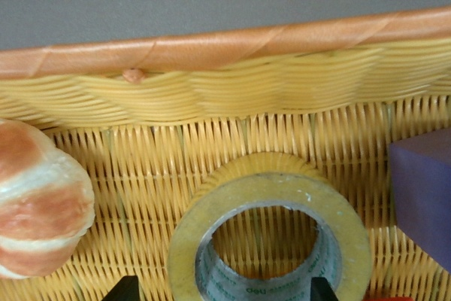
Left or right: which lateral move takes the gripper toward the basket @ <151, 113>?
Left.
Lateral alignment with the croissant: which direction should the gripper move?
Left.
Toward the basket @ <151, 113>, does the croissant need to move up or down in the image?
Up.
